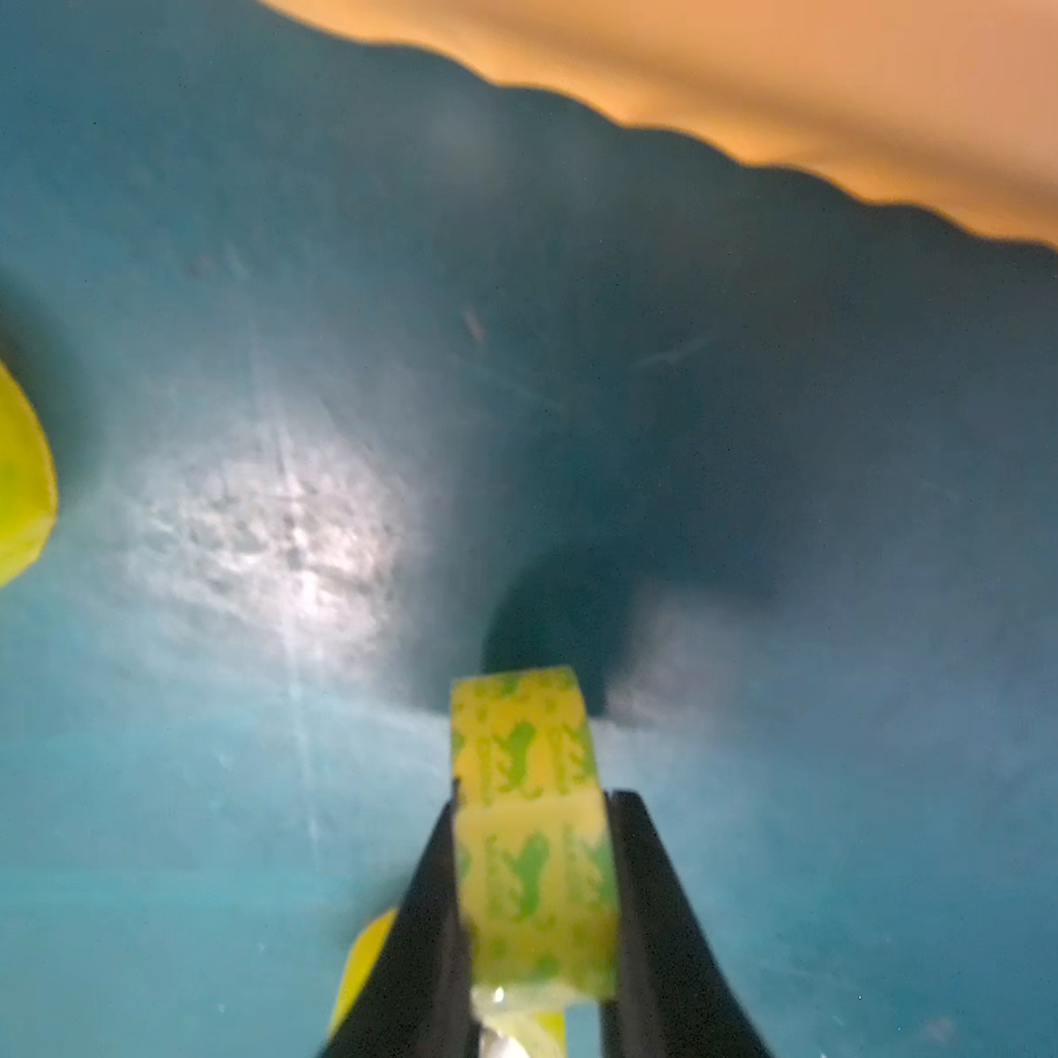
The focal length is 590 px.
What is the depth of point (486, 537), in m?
0.10
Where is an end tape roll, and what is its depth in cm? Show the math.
Location: (531, 828)
Endpoints: (457, 855), (610, 836)
Size in pixels = sqrt((610 - 457)^2 + (855 - 836)^2) = 154 px
Actual size ≈ 1.8 cm
Depth = focal length * actual size / size in pixels = 590 * 1.8 / 154 = 6.9 cm
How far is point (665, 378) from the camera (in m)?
0.09
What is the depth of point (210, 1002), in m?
0.13
